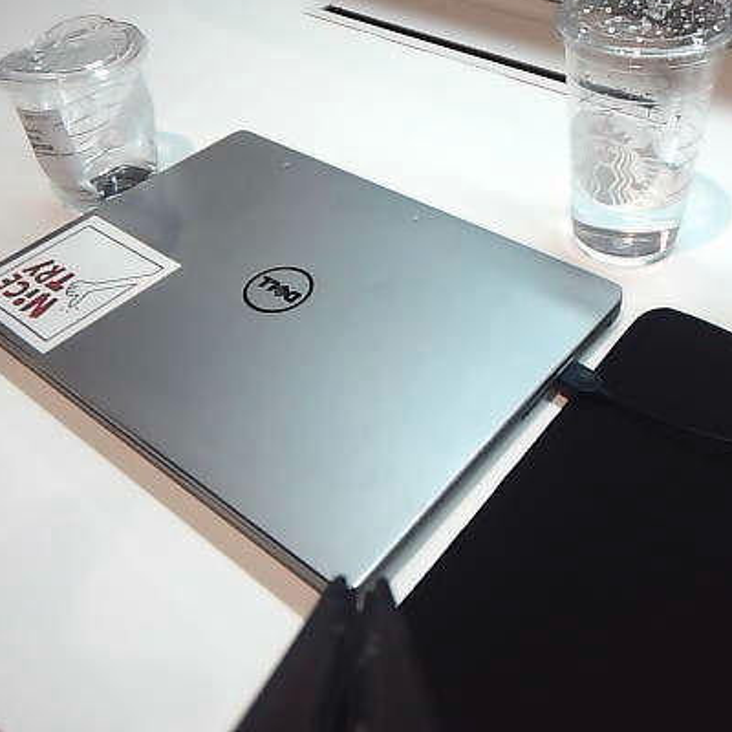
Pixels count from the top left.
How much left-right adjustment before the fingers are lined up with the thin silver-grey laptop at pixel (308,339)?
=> Roughly 2.7 inches to the left.
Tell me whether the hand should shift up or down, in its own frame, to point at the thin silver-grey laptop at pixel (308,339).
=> It's down.
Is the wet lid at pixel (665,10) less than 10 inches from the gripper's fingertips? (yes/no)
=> no
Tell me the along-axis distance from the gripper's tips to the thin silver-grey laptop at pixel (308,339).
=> It's 11.7 inches.
